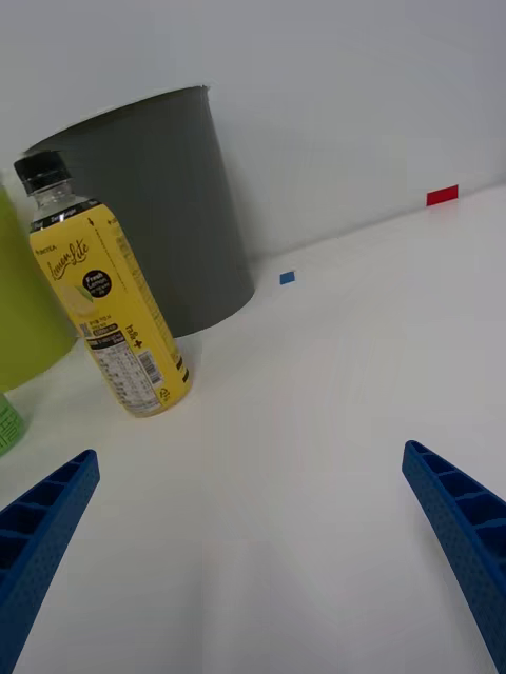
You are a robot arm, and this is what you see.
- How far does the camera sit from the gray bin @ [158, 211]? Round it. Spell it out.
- forty centimetres
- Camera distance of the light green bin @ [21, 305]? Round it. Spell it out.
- forty-nine centimetres
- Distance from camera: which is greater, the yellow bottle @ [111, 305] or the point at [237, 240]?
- the point at [237, 240]
